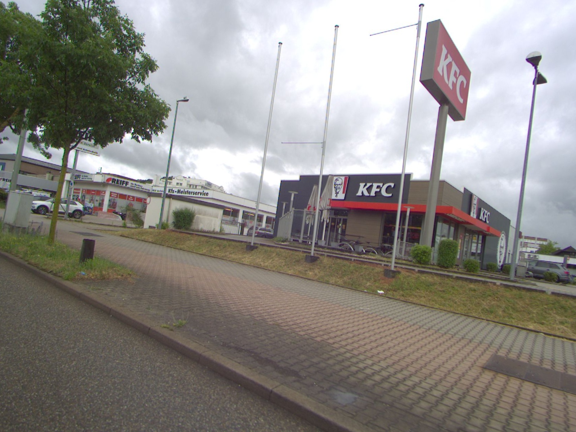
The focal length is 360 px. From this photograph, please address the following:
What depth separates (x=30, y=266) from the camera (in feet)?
23.5

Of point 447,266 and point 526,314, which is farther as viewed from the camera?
point 447,266

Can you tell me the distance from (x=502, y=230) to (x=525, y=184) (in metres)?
26.9

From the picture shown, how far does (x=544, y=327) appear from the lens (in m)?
7.74

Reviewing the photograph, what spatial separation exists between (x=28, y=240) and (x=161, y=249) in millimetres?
5091

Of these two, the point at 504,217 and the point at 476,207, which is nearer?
the point at 476,207

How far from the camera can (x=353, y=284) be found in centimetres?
1078

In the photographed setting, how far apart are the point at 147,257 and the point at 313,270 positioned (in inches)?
215

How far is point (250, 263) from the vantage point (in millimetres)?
13223

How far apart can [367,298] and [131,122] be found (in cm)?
741

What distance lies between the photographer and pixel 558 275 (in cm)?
2942

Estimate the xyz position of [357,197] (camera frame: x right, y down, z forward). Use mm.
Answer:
(5273, -1333, 27016)

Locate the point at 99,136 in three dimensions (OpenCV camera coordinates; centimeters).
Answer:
(-486, -197, 920)

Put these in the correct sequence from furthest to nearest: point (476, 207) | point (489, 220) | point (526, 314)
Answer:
point (489, 220) > point (476, 207) > point (526, 314)

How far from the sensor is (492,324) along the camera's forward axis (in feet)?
24.9

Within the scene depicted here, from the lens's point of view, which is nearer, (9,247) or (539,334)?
(539,334)

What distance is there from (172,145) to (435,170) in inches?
591

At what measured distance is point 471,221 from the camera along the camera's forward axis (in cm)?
2410

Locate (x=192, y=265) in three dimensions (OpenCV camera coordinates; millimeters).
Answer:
(-2937, 1469, 10822)

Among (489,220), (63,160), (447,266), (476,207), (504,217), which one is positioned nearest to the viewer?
(63,160)

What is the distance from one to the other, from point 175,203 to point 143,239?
271 inches

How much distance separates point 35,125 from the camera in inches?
366

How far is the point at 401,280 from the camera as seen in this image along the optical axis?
1052 cm
